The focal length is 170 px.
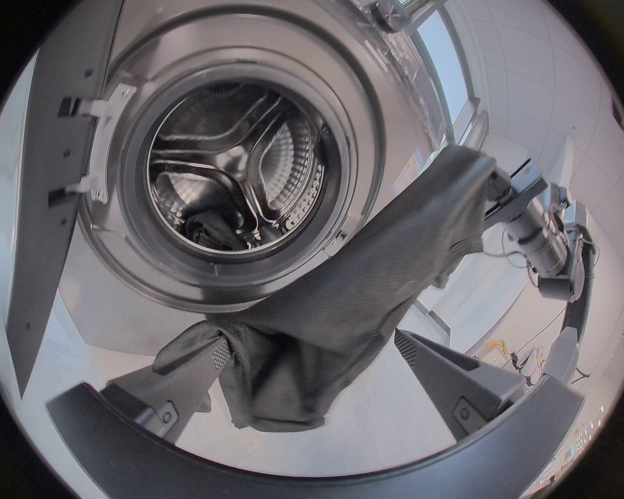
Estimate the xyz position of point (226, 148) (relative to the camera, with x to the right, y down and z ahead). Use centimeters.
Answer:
(-21.5, -25.4, 35.9)

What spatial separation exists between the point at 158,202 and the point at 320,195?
0.43m

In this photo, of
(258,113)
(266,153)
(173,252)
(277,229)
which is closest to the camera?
(173,252)

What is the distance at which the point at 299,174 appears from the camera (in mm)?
521

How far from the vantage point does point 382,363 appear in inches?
30.01

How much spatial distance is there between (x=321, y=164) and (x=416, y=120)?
0.20 metres

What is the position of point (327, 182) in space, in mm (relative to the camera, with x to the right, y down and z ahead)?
(28, -119, 289)

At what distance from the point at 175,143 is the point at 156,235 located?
0.30 metres

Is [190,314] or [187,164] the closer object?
[190,314]

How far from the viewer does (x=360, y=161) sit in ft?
0.84

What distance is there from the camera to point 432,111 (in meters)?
0.23

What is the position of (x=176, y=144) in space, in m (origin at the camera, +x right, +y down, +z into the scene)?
(-0.339, -0.262, 0.310)

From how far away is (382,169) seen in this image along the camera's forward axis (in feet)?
0.91

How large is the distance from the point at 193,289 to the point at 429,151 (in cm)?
54.3

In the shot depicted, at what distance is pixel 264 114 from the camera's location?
14.33 inches

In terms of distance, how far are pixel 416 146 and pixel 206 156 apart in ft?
1.61

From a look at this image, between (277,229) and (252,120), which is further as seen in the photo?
(277,229)

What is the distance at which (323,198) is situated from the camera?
30.4cm

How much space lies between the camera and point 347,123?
206 millimetres

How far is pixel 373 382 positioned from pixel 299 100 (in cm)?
95.2

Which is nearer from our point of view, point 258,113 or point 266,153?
point 258,113

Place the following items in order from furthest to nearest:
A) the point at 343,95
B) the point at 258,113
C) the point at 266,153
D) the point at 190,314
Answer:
the point at 266,153 > the point at 258,113 > the point at 190,314 > the point at 343,95

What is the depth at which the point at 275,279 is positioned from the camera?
1.052ft
